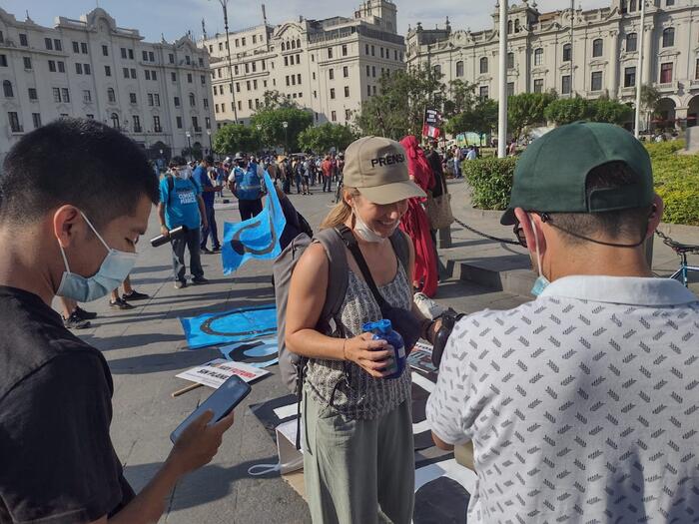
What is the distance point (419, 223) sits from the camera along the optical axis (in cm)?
671

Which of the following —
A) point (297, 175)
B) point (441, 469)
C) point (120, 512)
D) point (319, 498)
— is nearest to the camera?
point (120, 512)

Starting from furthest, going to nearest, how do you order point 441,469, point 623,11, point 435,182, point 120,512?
point 623,11
point 435,182
point 441,469
point 120,512

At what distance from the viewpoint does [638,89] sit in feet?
79.8

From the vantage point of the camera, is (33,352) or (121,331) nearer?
(33,352)

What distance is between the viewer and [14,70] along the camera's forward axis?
59.7 metres

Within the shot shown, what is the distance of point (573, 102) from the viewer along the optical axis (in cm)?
5141

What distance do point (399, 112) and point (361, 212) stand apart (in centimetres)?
3137

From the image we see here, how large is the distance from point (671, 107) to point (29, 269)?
69697 mm

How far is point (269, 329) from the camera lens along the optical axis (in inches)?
237

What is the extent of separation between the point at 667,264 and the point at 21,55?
72.2 metres

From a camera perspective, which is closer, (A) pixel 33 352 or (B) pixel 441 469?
(A) pixel 33 352

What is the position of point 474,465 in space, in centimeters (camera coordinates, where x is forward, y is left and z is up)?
(116, -28, -45)

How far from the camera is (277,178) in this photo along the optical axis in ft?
58.2

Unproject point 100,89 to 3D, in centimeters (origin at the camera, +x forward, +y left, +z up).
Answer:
(6738, 3241, 2247)

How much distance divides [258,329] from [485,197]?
806 centimetres

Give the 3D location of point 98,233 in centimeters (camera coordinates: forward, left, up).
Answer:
(129, 63, 7)

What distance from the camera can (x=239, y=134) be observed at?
6631 cm

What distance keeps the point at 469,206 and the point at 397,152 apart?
12497mm

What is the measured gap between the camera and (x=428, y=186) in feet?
23.7

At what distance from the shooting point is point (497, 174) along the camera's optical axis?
39.3 ft

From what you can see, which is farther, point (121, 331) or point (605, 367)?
point (121, 331)

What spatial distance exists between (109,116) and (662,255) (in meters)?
73.5
